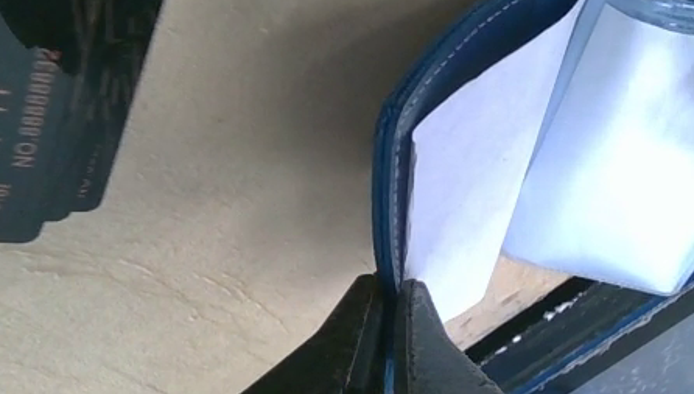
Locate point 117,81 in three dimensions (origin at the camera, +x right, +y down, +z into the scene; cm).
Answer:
(-3.7, -1.9, 11.5)

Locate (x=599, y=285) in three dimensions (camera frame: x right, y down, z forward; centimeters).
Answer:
(11.1, 3.9, 28.3)

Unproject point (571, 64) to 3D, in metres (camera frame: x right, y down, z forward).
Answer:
(0.053, -0.031, 0.151)

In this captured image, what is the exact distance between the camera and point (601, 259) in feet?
0.636

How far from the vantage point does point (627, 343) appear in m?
0.348

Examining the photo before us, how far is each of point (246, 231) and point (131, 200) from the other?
32 millimetres

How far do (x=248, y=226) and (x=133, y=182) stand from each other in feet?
0.110

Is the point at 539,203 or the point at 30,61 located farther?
the point at 539,203

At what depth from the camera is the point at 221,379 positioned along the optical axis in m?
0.228

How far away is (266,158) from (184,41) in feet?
0.125

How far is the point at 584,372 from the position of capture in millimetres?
357

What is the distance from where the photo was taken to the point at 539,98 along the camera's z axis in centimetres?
15.4

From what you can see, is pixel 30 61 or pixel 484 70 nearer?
pixel 30 61

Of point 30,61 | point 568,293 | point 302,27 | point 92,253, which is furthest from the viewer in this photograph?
point 568,293

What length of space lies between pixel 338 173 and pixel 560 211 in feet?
0.213

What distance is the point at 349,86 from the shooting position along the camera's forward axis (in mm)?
145

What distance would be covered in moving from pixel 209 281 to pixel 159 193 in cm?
4.0

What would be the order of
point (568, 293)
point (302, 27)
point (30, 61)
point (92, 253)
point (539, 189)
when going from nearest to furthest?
point (30, 61) < point (302, 27) < point (92, 253) < point (539, 189) < point (568, 293)

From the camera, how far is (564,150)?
0.554ft

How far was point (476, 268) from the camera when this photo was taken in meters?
0.184

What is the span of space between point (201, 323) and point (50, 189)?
0.272 feet

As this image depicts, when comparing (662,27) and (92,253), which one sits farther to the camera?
(92,253)

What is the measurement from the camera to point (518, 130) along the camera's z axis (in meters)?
0.157
